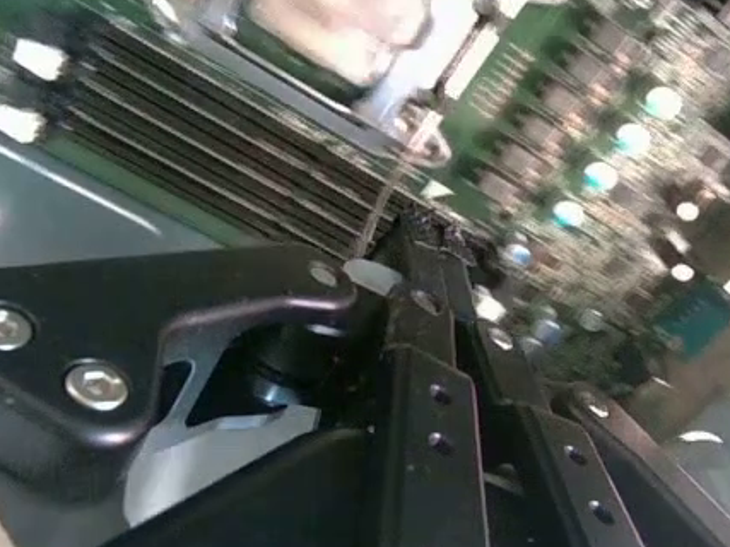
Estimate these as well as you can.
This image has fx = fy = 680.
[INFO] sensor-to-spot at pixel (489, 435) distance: 4.0 in
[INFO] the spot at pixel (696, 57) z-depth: 7.5 in
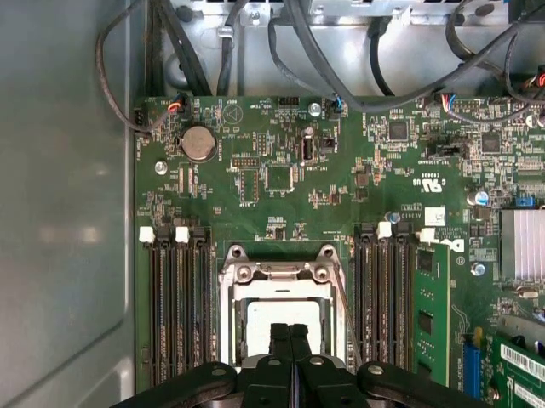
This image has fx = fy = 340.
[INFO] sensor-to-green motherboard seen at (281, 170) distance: 8.2 in
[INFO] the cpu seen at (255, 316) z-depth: 7.8 in
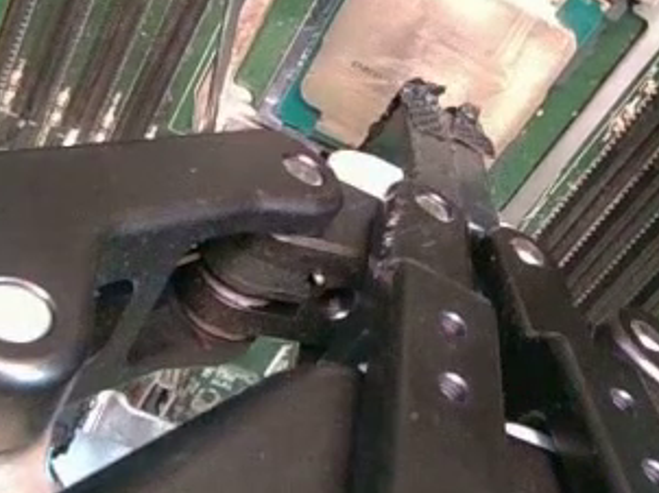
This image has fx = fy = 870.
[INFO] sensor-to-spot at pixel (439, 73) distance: 6.5 in
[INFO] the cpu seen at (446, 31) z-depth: 6.3 in
